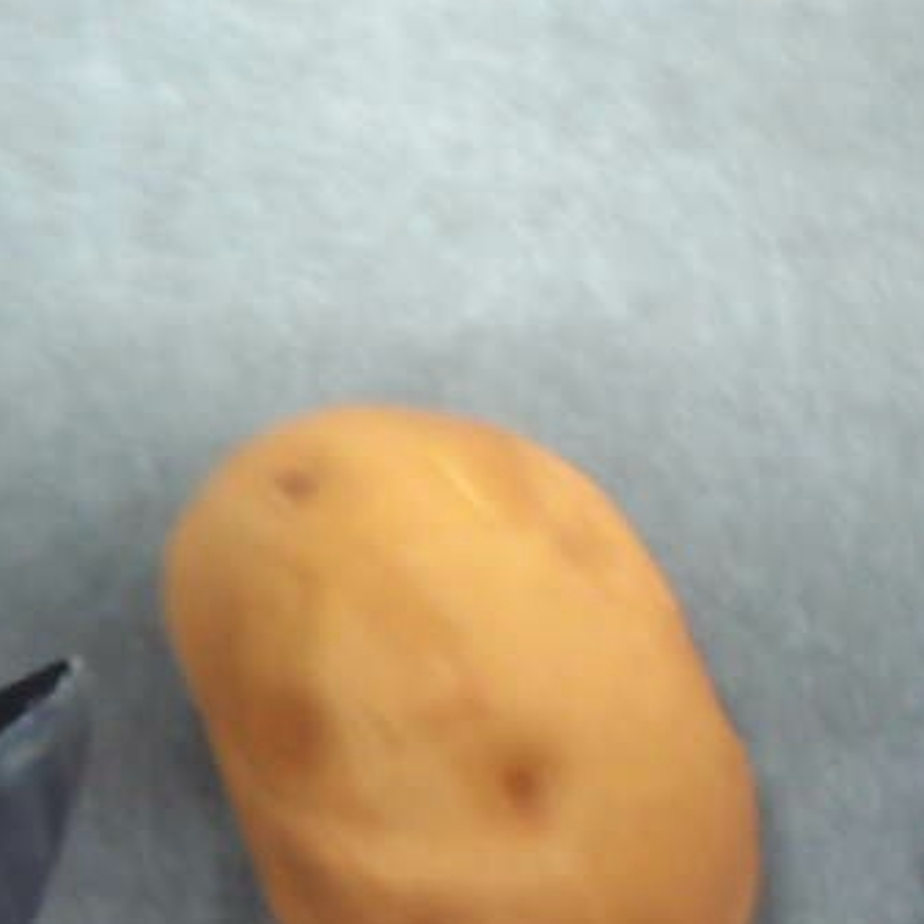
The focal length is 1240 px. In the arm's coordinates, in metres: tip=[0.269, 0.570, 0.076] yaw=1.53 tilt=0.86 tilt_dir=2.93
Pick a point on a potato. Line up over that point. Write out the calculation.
Potato: at (463, 749)
Going straight down, the gripper lands at: (537, 691)
Offset right in the picture ≈ -0.008 m
Offset up in the picture ≈ -0.006 m
Picture right, in the arm's axes = (cos(yaw), sin(yaw)) = (cos(1.53), sin(1.53)) = (0.041, 0.999)
Picture up, in the arm's axes = (-sin(yaw), cos(yaw)) = (-0.999, 0.041)
Move = offset right × picture right + offset up × picture up = -0.008 × (0.041, 0.999) + (-0.006) × (-0.999, 0.041) = (0.006, -0.008) m
New position = tip + move = (0.269, 0.570) + (0.006, -0.008) = (0.275, 0.562) m
Length of the move = √(0.006² + (-0.008)²) = 0.010 m
Lined up before moving (within 0.02 m)? 0.010 < 0.02, so yes
